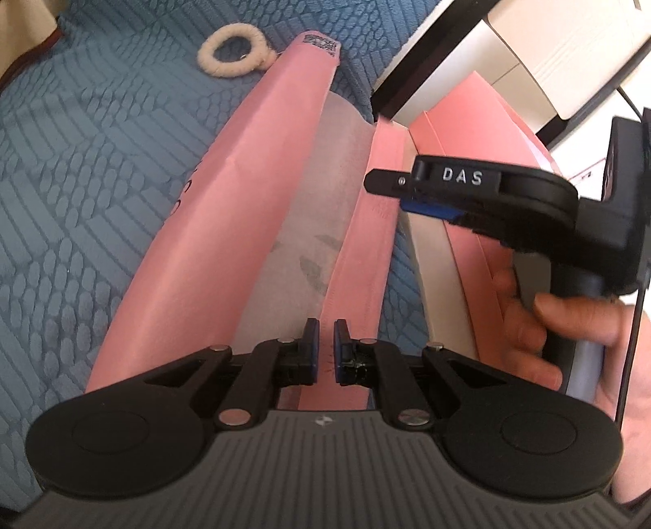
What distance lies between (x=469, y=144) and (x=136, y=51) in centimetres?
34.4

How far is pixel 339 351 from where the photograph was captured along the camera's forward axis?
0.111 metres

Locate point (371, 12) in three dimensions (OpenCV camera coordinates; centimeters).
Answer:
(5.1, -23.7, 22.5)

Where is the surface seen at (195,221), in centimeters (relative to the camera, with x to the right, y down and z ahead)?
(-5.5, -1.5, 12.8)

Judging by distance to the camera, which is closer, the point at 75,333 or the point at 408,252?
the point at 75,333

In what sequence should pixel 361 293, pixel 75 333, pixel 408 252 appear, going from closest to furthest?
pixel 75 333 < pixel 361 293 < pixel 408 252

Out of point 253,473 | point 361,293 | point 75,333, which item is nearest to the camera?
point 253,473

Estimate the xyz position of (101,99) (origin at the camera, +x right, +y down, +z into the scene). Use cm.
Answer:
(-16.0, -11.6, 16.1)

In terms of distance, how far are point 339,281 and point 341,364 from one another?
0.094 m

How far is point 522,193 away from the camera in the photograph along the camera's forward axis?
9.6 cm

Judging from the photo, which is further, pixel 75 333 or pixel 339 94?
pixel 339 94

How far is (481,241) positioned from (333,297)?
17.0cm

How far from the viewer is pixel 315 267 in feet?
0.635

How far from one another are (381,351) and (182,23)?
0.315 m

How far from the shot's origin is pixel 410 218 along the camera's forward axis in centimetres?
27.7

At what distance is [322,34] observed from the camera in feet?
0.801

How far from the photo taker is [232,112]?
21.9 centimetres

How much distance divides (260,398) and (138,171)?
0.527 ft

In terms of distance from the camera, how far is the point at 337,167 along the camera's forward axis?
0.800 feet

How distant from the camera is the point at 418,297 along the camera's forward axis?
23.6cm

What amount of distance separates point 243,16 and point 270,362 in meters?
0.301

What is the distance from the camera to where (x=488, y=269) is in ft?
0.833
